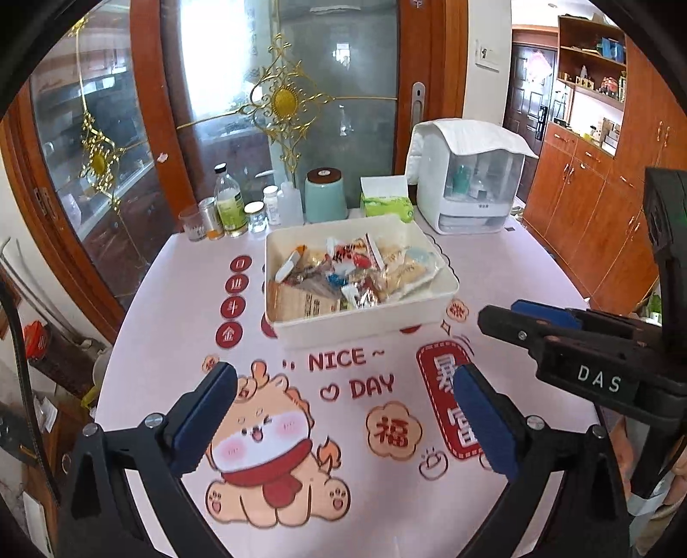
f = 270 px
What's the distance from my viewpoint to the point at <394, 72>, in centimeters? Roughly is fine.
52 centimeters.
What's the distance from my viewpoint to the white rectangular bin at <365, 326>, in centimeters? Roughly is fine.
41 centimeters.
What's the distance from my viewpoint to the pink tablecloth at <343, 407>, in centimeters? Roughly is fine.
35 centimeters.
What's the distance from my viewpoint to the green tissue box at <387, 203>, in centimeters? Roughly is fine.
64 centimeters.
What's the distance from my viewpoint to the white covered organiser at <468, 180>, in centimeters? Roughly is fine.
56 centimeters.
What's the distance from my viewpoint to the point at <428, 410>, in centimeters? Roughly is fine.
34 centimeters.
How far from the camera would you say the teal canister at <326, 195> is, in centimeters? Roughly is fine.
62 centimeters.
